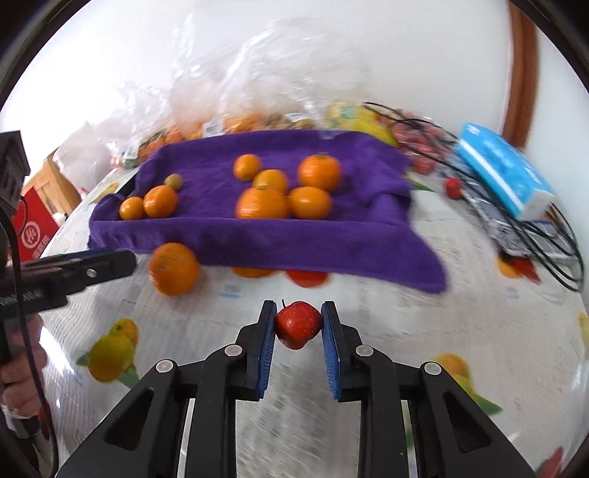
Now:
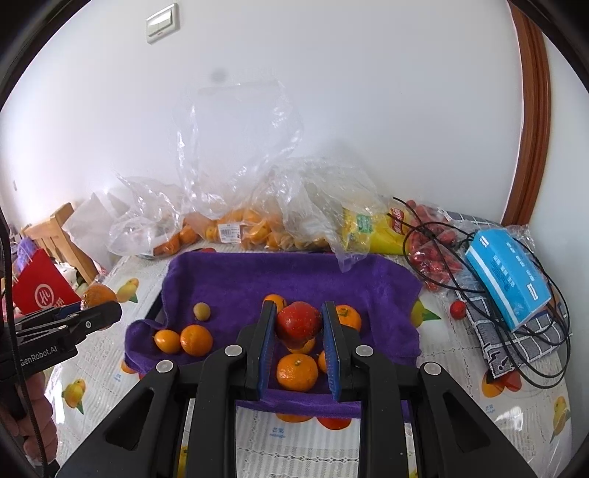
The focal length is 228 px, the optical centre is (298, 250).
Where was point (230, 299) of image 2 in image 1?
[206, 174]
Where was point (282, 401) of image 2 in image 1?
[239, 233]
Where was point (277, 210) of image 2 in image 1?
[261, 100]
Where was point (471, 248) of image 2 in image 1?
[461, 141]
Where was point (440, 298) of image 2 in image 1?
[432, 179]
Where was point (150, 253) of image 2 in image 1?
[134, 155]
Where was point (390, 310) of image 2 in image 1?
[373, 163]
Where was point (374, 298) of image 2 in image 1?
[358, 163]
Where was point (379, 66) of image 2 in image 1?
out of view
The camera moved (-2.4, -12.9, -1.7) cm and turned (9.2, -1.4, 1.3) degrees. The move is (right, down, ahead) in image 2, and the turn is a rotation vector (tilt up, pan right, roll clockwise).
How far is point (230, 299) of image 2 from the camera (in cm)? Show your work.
Match in image 1: (206, 174)
Lens distortion: too large to triangulate
Depth ≈ 32.0 cm
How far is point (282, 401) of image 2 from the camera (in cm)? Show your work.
Match in image 1: (239, 233)
Lens distortion: too large to triangulate
Depth ≈ 18.0 cm
